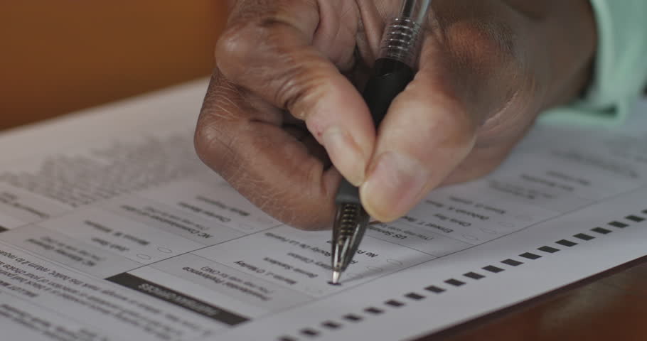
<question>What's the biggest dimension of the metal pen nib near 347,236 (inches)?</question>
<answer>Approx. 0.9 inches.</answer>
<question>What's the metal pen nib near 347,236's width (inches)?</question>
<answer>Approx. 0.3 inches.</answer>
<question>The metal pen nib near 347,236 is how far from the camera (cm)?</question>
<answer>Approx. 32.1 centimeters.</answer>
